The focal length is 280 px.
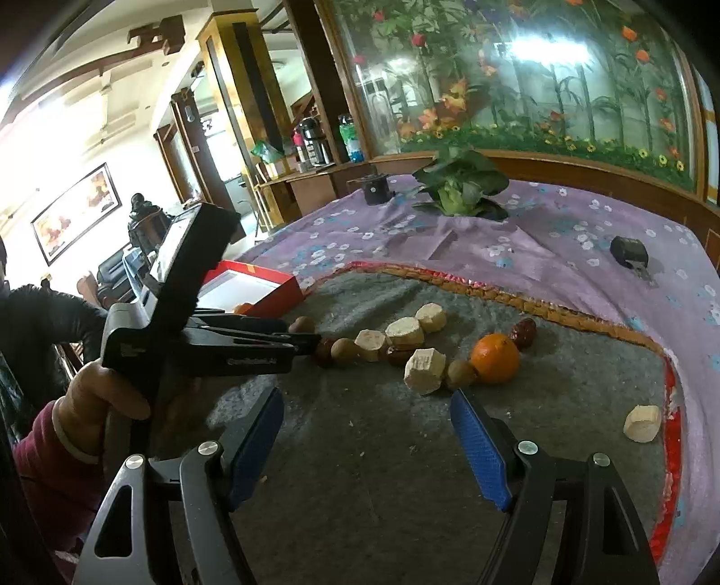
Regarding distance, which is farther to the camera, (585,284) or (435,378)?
(585,284)

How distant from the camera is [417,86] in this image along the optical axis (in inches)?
39.38

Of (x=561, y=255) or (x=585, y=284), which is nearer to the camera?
(x=585, y=284)

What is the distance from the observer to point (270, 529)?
129 millimetres

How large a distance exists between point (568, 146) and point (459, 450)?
1.309 metres

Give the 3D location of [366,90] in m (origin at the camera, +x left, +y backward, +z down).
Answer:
(-0.019, -1.171, -1.296)

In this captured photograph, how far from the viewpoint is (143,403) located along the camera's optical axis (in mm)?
126

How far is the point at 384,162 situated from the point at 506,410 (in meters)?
1.517

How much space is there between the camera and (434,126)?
1.099 metres

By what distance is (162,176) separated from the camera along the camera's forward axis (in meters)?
3.318

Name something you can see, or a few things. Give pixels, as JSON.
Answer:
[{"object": "lone pale chunk", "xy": [643, 423]}]

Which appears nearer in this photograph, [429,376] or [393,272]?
[429,376]

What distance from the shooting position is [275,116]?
5.740 ft

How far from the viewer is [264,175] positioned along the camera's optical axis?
6.123 feet

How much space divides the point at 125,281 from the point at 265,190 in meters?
3.057

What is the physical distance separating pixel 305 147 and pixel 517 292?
193.5 cm

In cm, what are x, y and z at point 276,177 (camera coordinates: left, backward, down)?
(66.2, -183.8, -108.0)

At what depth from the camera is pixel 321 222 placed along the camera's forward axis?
0.559 m
